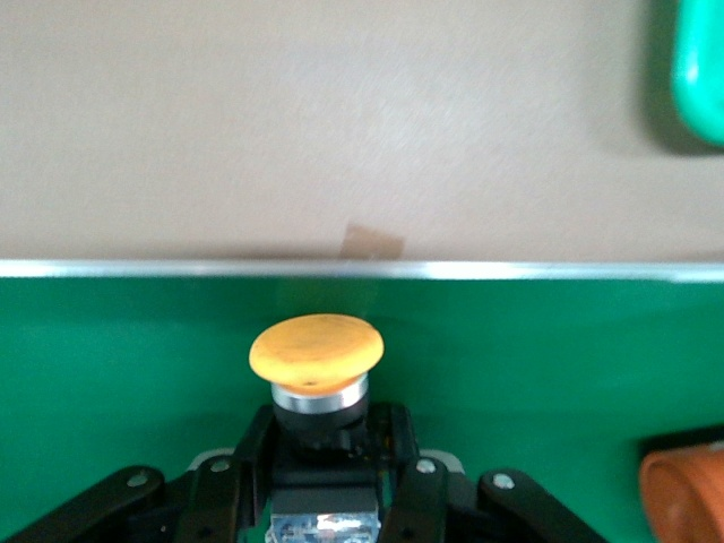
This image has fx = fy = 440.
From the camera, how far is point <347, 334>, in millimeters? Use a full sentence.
Point <347, 334> lies at roughly 127 mm from the camera.
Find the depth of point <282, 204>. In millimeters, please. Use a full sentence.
Point <282, 204> is at a depth of 213 mm.
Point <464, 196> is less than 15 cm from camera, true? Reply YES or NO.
NO
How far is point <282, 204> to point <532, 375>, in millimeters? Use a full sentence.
The actual distance between point <282, 204> and point <532, 375> is close to 135 mm.
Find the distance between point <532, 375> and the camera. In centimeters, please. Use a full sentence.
Point <532, 375> sits 15.1 cm from the camera.
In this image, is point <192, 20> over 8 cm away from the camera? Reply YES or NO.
YES
